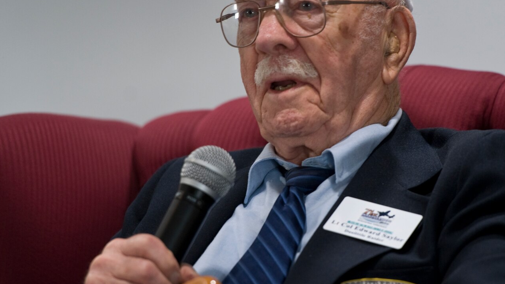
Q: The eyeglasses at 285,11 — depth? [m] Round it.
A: 1.02 m
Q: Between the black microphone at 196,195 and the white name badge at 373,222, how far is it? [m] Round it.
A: 0.20 m
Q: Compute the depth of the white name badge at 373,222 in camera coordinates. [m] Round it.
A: 0.91 m
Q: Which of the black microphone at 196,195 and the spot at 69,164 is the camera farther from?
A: the spot at 69,164
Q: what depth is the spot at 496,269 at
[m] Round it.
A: 0.79 m
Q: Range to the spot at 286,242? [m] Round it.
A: 0.92 m
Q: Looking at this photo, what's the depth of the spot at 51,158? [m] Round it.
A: 1.15 m
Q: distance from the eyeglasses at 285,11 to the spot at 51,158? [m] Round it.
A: 0.36 m
